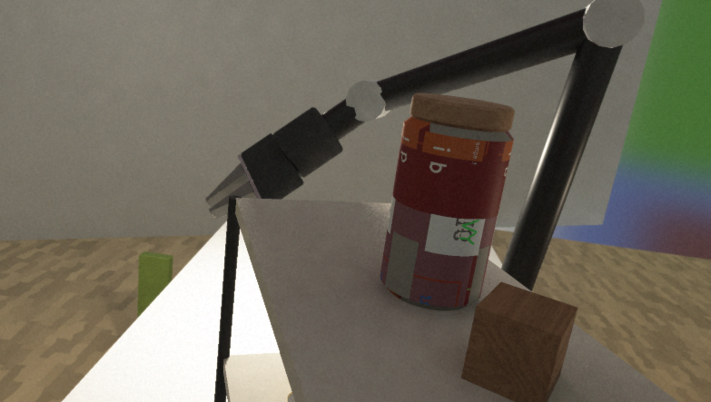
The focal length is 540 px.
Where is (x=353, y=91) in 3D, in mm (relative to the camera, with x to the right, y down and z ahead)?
(-3, -147, 719)

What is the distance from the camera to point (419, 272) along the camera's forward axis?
0.354 m

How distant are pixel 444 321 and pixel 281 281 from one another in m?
0.114

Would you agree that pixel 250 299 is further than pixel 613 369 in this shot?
Yes

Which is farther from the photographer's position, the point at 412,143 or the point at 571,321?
the point at 412,143

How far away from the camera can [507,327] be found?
272 mm

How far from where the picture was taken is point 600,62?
552 mm

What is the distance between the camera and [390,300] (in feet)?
1.214

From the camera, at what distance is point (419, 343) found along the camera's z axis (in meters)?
0.320

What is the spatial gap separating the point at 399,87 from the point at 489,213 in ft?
1.237

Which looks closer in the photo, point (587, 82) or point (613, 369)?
point (613, 369)

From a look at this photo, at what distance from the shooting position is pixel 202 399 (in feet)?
2.715

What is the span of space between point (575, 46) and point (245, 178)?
0.445 meters

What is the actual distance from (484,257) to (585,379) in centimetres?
9.5

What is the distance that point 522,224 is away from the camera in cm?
61.8

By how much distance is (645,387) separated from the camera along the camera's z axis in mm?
307

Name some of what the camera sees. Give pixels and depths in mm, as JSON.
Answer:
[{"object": "block", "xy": [518, 345], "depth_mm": 271}, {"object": "jar", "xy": [446, 200], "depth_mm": 338}]

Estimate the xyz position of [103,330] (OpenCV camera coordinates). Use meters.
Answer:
(-1.199, 0.616, 2.551)
